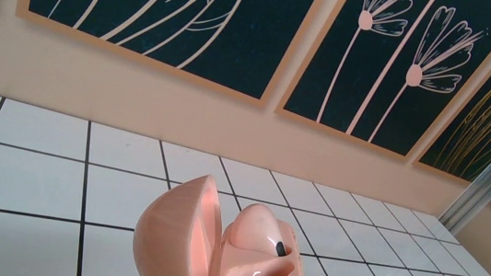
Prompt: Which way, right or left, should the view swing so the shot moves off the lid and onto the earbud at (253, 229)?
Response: right

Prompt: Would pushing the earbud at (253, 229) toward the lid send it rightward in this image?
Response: no

